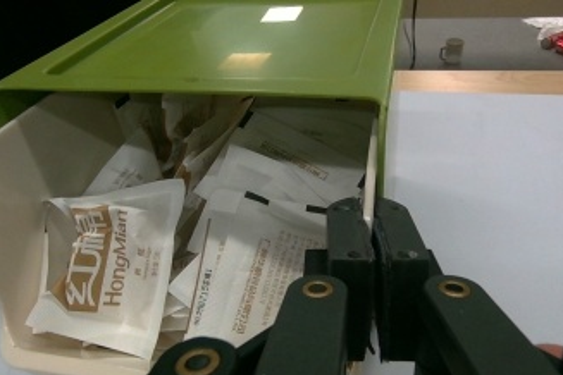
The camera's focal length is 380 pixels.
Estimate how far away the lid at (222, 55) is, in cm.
13.8
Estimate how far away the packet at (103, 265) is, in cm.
12.8
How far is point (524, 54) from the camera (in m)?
1.700
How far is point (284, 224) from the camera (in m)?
0.136
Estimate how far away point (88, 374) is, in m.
0.120
